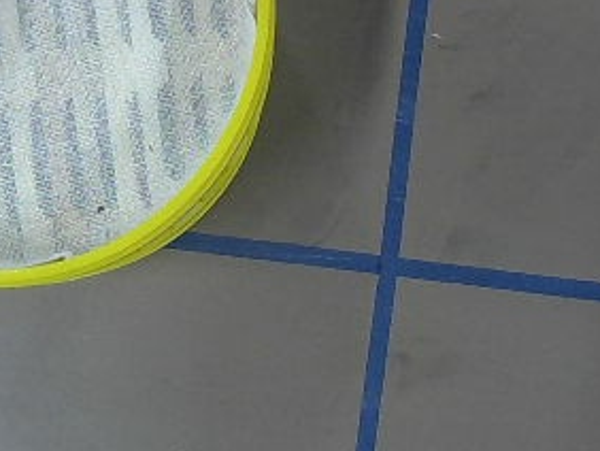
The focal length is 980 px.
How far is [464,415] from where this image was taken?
1.688 feet

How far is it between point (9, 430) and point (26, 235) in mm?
131

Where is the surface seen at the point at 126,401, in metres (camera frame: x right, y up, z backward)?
(-0.088, -0.090, -0.507)

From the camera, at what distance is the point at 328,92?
20.32 inches

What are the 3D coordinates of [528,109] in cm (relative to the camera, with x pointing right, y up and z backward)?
(12.2, 6.2, -52.1)

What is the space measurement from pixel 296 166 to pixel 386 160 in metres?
0.047

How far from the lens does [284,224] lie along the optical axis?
51.3cm

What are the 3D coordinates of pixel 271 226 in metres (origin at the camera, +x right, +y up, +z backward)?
(-0.015, -0.001, -0.513)

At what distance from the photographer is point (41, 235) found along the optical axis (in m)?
0.424

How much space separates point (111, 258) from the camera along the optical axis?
1.268 ft

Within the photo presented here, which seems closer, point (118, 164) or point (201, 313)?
point (118, 164)

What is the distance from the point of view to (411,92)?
518 mm

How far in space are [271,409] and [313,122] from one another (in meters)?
0.151

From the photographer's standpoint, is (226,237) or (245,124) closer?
(245,124)

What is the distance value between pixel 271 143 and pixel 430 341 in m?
0.133

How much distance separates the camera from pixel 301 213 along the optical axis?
51.4 centimetres

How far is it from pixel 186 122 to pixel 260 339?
0.138m

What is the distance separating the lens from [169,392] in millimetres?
508

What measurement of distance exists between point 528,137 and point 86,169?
0.235m

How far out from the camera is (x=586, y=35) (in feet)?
1.717

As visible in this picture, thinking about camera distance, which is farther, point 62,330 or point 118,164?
point 62,330
